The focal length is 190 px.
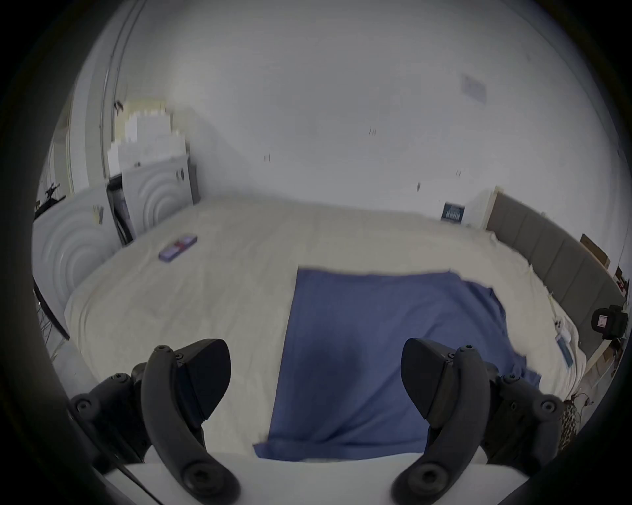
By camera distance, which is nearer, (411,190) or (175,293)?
(175,293)

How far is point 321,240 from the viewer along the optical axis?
0.687 metres

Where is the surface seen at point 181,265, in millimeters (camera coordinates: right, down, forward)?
(-443, 40, 508)

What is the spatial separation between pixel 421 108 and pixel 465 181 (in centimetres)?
56.7

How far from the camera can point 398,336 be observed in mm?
351

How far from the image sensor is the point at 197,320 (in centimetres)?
35.0

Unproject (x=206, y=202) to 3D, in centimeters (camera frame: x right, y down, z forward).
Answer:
(-73.1, -33.8, 106.8)

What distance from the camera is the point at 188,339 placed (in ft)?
1.000

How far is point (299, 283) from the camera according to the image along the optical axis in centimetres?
47.7

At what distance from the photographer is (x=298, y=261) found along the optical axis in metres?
0.559

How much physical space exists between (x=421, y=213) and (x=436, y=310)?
2.990 ft

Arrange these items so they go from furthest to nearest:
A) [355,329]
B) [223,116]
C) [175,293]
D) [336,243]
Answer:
[223,116] → [336,243] → [175,293] → [355,329]

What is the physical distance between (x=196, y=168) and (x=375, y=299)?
153.5 cm

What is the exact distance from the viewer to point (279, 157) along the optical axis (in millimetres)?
1081

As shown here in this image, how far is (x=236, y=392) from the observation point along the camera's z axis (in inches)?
9.39

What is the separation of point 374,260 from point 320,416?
0.475 meters

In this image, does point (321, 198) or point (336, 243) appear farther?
point (321, 198)

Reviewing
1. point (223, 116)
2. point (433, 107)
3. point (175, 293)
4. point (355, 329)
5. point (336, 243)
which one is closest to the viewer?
point (355, 329)

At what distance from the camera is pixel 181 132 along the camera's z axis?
1020mm

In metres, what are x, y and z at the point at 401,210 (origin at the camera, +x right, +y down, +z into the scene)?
(0.561, -0.283, 1.129)

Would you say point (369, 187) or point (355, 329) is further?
point (369, 187)

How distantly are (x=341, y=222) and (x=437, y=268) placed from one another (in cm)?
46.5

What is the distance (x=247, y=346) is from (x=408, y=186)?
1189 millimetres
